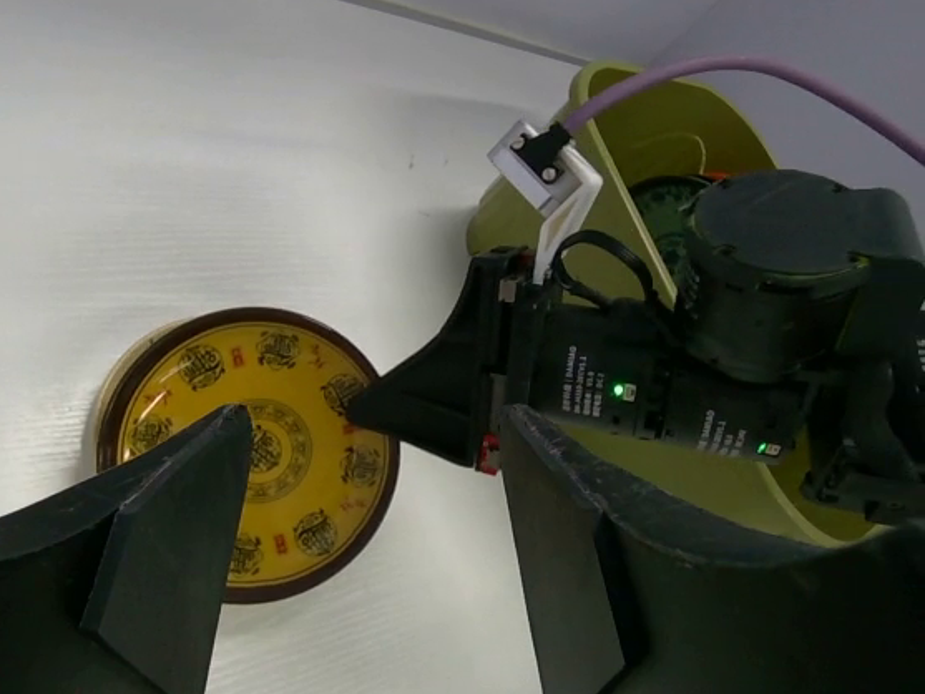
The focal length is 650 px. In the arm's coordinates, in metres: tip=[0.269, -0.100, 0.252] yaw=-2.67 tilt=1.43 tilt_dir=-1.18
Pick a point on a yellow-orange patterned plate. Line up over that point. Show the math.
Yellow-orange patterned plate: at (321, 472)
Where the gripper would land: (148, 580)
Error right in the picture ≈ 0.072 m
Error up in the picture ≈ 0.055 m
Picture right, in the arm's axes = (cos(yaw), sin(yaw)) = (cos(-2.67), sin(-2.67)) = (-0.891, -0.454)
Picture up, in the arm's axes = (-sin(yaw), cos(yaw)) = (0.454, -0.891)
Move = error right * picture right + error up * picture up = 0.072 * (-0.891, -0.454) + 0.055 * (0.454, -0.891) = (-0.039, -0.082) m
Goal = tip + move = (0.269, -0.100) + (-0.039, -0.082) = (0.230, -0.182) m
Length of the move = sqrt((-0.039)^2 + (-0.082)^2) = 0.091 m
Lined up already (within 0.02 m)? 0.091 >= 0.02, so no
